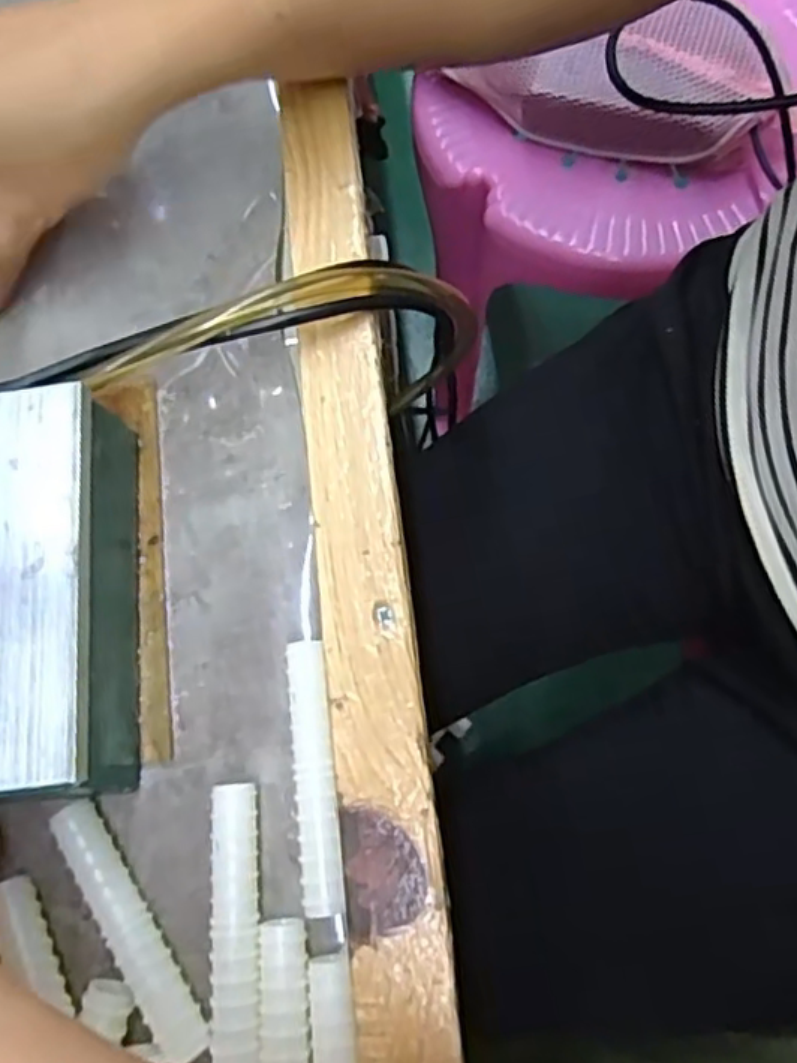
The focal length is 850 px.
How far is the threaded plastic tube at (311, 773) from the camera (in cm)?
26.9
